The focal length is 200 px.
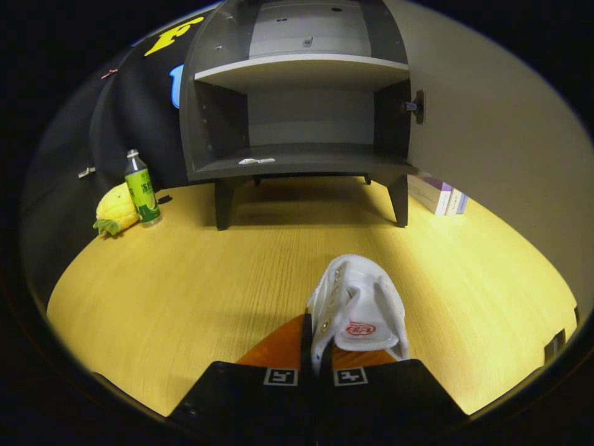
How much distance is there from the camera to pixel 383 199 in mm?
493

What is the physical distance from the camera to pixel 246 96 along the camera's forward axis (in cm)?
45.0

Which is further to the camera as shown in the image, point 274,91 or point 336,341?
point 274,91

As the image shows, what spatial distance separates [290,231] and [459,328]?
0.329 meters

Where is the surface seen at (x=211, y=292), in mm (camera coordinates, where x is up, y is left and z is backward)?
(-107, 119, -246)

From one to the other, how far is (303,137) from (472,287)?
1.816 feet

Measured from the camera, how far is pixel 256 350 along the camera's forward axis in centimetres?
8.8

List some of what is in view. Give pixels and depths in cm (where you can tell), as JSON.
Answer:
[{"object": "green bottle", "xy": [141, 188]}, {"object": "dark knob", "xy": [415, 106], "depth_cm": 21.5}, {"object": "white shoe", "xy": [358, 304]}, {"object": "grey shoe cabinet", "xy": [296, 118], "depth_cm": 49.4}, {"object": "yellow plush toy", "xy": [114, 214]}]

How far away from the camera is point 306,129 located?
510 mm

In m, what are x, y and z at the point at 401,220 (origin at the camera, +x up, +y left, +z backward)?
(0.007, -0.205, -0.364)

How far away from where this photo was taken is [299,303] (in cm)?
22.4

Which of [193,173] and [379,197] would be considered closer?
[193,173]

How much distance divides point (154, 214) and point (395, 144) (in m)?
0.596

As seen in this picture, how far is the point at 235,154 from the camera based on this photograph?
1.375ft

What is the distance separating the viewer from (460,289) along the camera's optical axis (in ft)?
0.648

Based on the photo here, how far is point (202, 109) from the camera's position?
0.911 feet

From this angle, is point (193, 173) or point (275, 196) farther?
point (275, 196)

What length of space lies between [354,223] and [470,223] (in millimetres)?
299
